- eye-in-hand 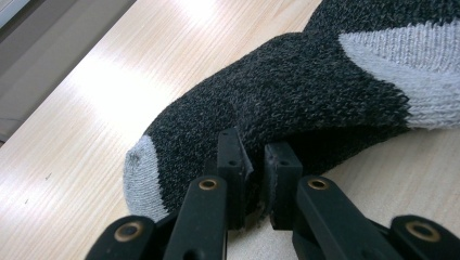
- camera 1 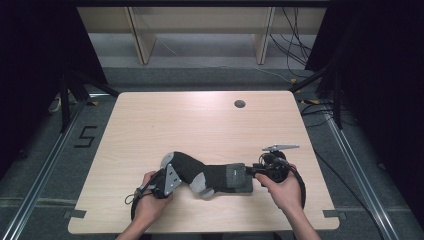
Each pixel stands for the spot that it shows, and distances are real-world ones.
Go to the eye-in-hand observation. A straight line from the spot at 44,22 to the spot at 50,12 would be 5.8 centimeters long.
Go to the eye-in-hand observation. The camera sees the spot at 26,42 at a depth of 112.6 centimeters.
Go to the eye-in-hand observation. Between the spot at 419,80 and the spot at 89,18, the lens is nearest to the spot at 419,80.
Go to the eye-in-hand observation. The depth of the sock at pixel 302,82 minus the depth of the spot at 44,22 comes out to -105.3 centimeters.
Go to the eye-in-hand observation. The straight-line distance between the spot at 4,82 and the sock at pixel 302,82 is 153.9 centimeters.
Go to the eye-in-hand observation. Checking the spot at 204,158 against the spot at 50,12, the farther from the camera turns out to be the spot at 50,12.
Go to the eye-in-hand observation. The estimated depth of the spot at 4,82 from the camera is 113.0 centimeters.
